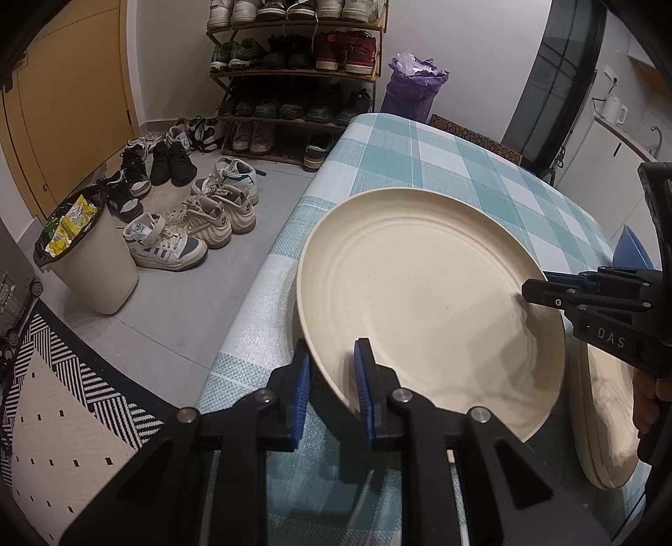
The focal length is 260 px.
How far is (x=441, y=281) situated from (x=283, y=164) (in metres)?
1.054

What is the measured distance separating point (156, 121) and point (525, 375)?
2.015m

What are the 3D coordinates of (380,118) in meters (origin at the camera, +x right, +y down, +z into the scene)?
(0.081, -0.282, 0.386)

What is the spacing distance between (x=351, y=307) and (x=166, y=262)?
69.0cm

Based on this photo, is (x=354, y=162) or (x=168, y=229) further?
(x=168, y=229)

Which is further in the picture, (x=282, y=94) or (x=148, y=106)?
(x=148, y=106)

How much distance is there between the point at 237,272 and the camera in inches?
27.28

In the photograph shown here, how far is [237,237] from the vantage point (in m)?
0.765

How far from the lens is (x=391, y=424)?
0.224 ft

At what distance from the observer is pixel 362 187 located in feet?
0.779

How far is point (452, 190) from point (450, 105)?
37.84 inches

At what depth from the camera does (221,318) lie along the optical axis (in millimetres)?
608

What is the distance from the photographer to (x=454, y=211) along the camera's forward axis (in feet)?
0.658

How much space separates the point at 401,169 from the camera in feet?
0.900

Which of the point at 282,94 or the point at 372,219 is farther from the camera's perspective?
the point at 282,94

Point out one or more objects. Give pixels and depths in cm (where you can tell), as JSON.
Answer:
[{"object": "wooden shoe rack", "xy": [293, 71], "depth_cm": 69.3}, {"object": "lined waste bin", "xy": [90, 256]}]

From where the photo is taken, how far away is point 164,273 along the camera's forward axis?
64.8 centimetres

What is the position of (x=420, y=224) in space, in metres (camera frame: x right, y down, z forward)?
(0.070, -0.044, 0.199)
